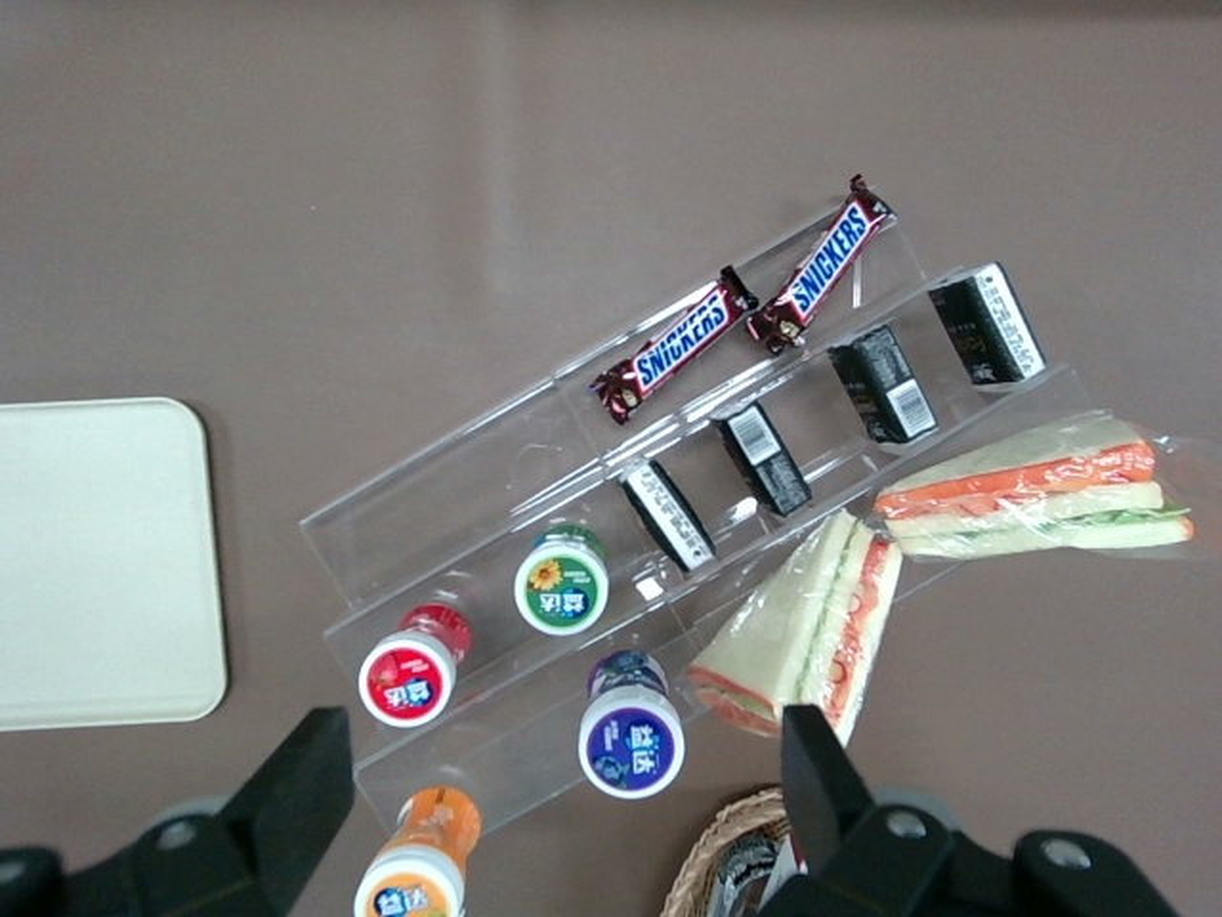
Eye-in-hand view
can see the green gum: yes
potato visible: no
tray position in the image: 98,566
